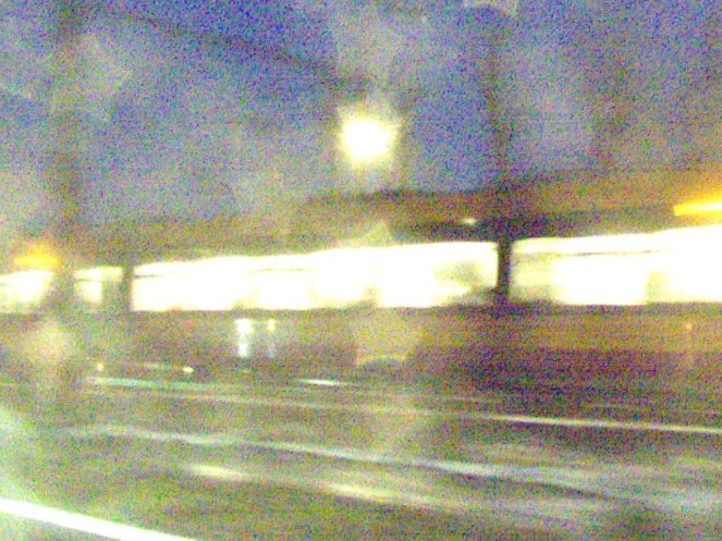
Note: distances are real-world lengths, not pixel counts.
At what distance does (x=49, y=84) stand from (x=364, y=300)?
641 centimetres

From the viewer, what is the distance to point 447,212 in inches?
736

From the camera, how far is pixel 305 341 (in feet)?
68.9

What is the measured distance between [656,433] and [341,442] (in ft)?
12.0

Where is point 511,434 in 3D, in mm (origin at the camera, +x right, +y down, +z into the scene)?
(1597, 1695, 11375)

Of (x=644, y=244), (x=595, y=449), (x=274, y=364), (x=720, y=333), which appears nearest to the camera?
(x=595, y=449)

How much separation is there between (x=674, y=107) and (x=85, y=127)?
103ft

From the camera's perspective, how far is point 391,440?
1191 centimetres

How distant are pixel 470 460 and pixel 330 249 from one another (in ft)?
35.4

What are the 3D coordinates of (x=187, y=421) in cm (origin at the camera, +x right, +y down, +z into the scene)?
(-222, 192, 1428)

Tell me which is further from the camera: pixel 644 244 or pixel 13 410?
pixel 13 410

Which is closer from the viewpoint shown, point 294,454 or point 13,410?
point 294,454

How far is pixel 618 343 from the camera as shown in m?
16.0

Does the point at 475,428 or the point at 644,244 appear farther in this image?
the point at 644,244

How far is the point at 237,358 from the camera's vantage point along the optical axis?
22.7 metres

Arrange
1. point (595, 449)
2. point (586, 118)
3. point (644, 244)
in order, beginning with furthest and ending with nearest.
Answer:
point (586, 118)
point (644, 244)
point (595, 449)

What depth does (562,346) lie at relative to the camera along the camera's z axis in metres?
16.8

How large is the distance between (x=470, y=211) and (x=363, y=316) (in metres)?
2.99

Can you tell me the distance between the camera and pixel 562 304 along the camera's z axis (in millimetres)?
16881

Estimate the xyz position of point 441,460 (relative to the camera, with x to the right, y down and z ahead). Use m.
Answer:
(0.80, 1.81, 10.55)

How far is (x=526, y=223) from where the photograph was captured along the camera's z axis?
17649mm

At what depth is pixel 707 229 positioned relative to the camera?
15.1 meters

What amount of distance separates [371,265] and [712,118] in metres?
24.0
